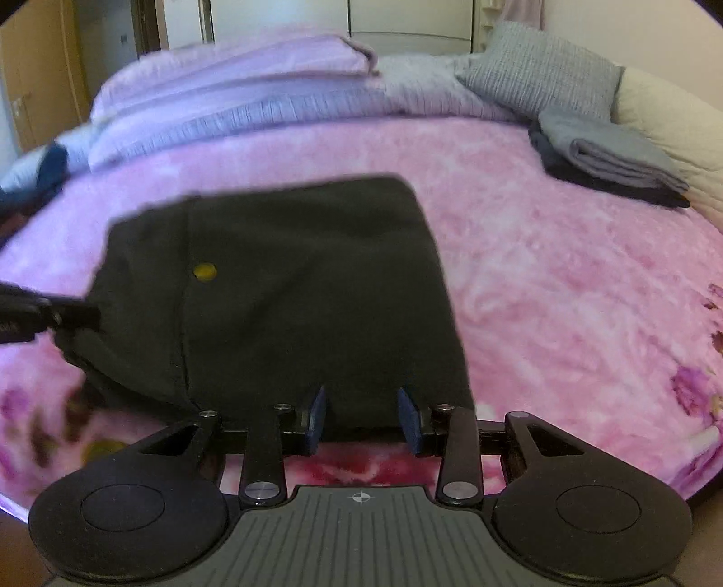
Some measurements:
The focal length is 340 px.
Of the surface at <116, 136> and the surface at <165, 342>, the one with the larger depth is the surface at <116, 136>.
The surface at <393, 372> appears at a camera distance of 14.4 centimetres.
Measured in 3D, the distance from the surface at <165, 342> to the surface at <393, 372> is 10.8 centimetres.
